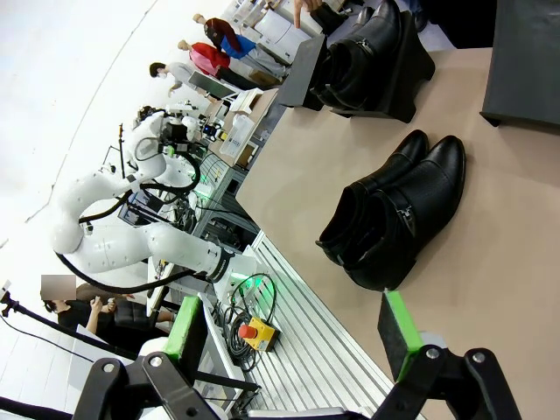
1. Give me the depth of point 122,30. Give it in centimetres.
292.6 cm
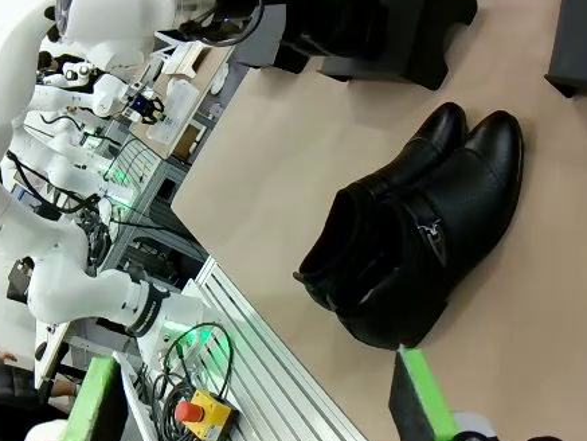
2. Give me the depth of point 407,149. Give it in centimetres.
53.1 cm
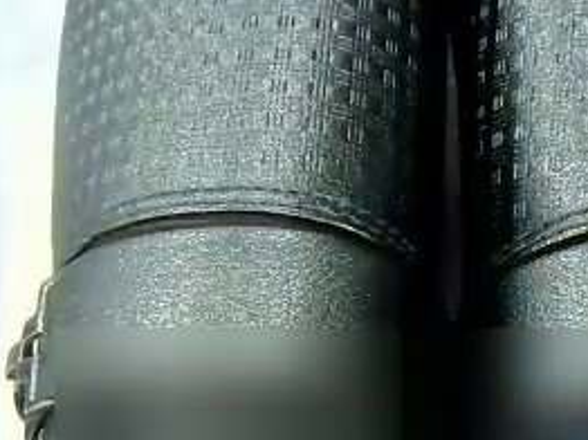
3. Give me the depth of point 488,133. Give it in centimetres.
12.7 cm
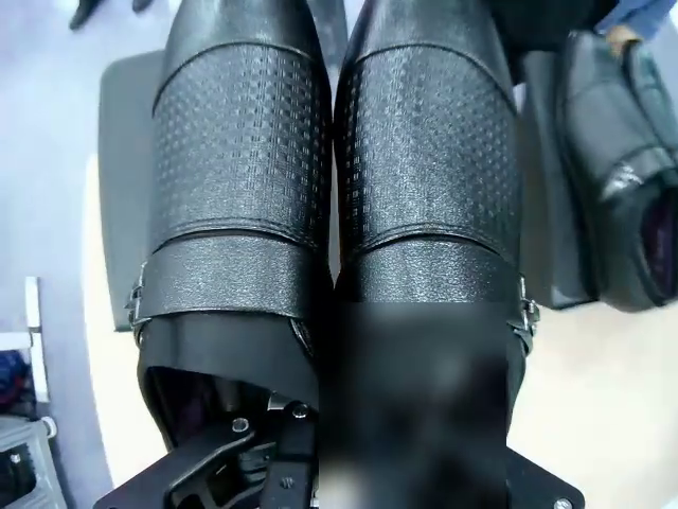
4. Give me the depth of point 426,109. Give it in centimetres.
11.3 cm
